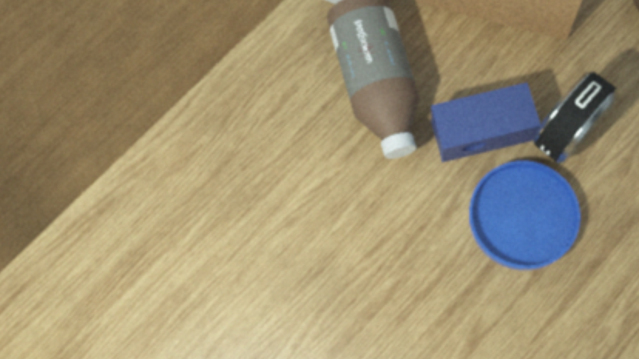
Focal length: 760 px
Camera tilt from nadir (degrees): 17
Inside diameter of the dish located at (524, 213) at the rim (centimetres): 9.5
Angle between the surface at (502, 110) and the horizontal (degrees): 0
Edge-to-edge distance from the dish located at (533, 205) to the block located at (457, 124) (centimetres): 1.9
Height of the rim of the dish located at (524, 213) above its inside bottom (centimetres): 1.2
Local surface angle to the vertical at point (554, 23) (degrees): 0
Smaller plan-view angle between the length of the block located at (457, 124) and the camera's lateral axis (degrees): 12
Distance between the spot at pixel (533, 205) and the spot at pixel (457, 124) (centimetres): 10.5
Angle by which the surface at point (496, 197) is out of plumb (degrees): 90
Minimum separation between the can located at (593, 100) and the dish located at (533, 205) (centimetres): 0.9
